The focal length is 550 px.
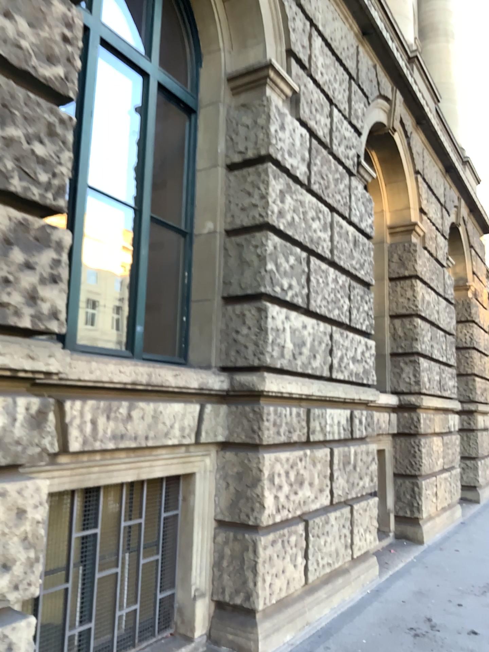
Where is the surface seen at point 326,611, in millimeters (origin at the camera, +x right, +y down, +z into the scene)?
(623, 2205, 4125)

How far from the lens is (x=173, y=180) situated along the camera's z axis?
452 cm

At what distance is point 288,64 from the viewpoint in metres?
4.36

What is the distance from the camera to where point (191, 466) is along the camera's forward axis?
135 inches

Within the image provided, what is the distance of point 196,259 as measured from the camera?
399 centimetres

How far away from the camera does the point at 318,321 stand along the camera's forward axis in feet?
14.4

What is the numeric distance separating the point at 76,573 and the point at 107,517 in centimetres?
32

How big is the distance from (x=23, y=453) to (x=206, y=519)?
183cm

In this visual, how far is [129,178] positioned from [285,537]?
266cm

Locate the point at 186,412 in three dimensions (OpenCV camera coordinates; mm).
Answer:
(-355, 578, 3373)

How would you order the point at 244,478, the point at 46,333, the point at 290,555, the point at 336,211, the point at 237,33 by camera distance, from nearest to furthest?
the point at 46,333 → the point at 244,478 → the point at 290,555 → the point at 237,33 → the point at 336,211

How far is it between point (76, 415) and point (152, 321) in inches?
48.0

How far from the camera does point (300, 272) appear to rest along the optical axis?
4.21 m

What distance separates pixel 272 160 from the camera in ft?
13.3

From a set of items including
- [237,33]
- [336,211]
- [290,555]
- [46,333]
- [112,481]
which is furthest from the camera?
[336,211]

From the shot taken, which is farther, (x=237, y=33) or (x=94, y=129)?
(x=237, y=33)

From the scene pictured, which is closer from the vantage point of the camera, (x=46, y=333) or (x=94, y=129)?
(x=46, y=333)

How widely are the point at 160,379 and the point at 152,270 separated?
3.20 ft

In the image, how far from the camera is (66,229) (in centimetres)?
231

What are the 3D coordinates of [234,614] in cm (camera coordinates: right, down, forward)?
(-6, 191, 354)

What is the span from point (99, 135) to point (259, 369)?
71.9 inches

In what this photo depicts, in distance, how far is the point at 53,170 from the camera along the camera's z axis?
2.27 metres

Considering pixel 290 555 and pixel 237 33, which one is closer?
pixel 290 555
